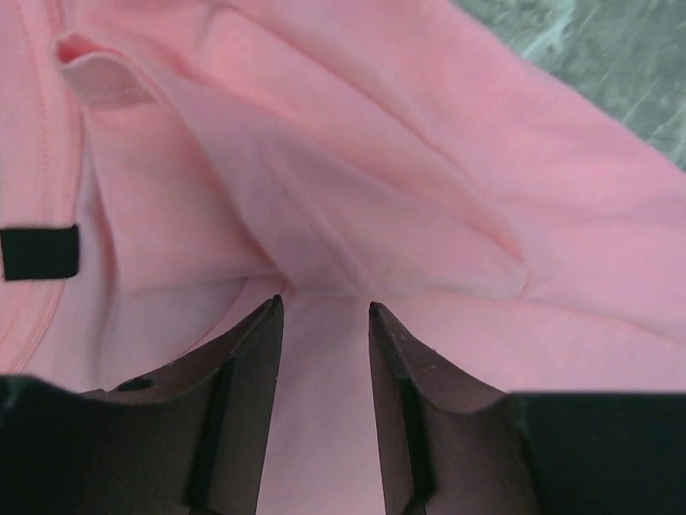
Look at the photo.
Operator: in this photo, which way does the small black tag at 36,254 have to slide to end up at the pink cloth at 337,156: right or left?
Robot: right
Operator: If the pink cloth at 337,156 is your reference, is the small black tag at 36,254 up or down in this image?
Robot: down
